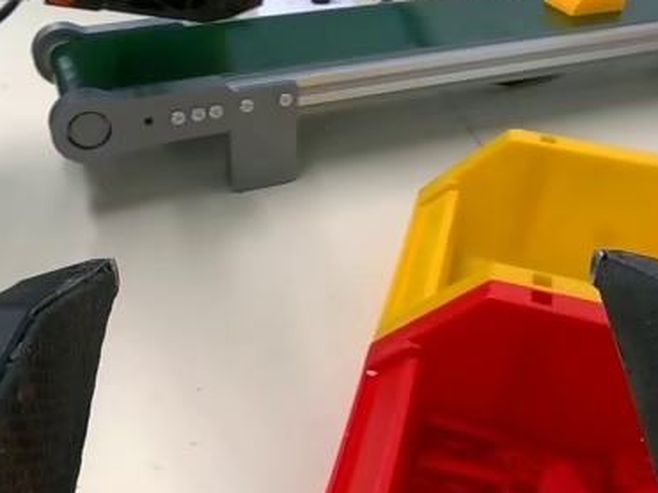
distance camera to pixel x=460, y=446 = 26.6cm.
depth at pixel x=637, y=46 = 52.6cm.
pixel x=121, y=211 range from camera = 40.5cm.
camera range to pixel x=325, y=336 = 34.1cm.
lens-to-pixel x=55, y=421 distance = 7.6cm.
